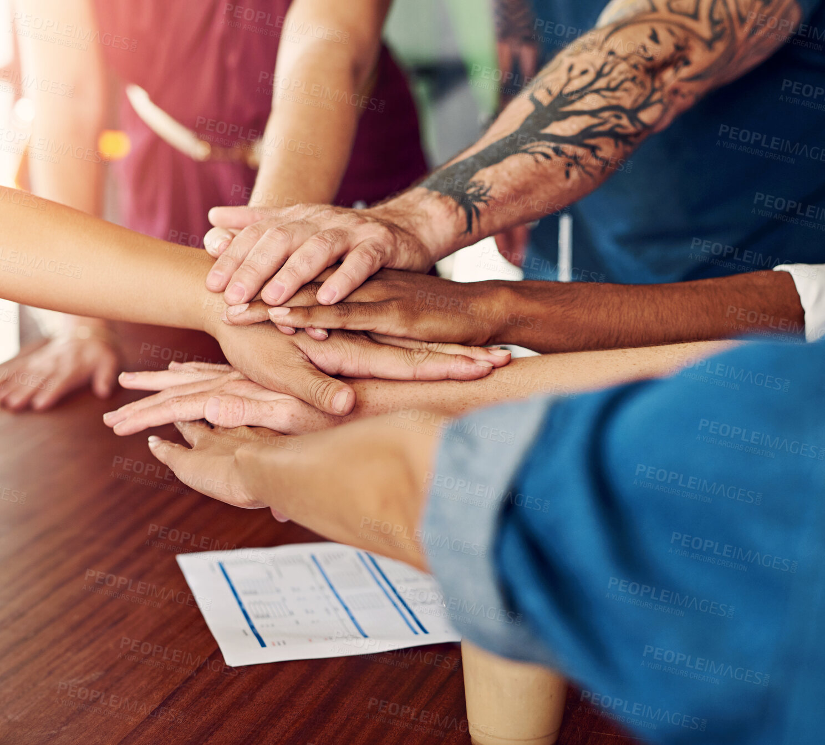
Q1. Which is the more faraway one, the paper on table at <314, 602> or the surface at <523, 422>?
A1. The paper on table at <314, 602>

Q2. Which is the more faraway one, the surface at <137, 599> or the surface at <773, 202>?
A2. The surface at <773, 202>

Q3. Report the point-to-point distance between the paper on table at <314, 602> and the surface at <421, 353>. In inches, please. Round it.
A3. Approximately 9 in

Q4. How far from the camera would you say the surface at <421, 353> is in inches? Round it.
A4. Approximately 38 in

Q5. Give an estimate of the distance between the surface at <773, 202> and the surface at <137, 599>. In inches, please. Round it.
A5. Approximately 31 in

